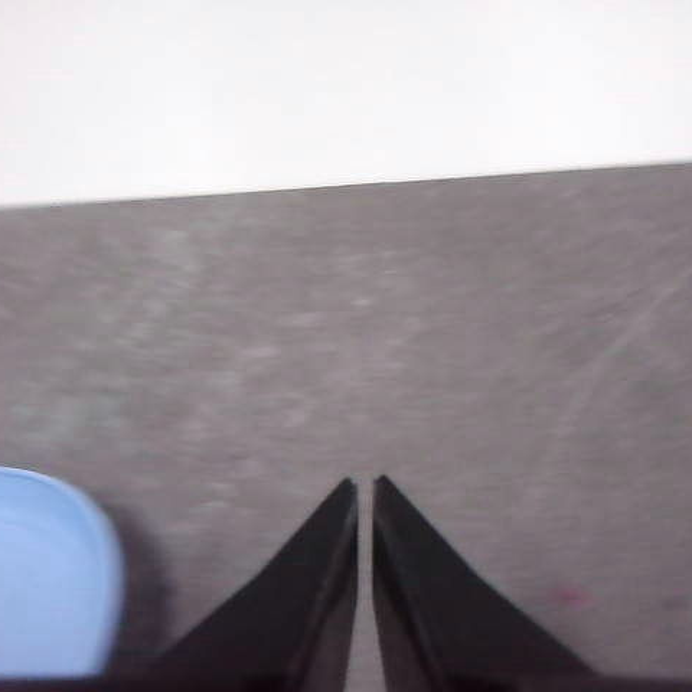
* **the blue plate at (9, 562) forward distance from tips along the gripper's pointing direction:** 5.1 inches
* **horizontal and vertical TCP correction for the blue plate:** 6.1 inches left; 4.8 inches down
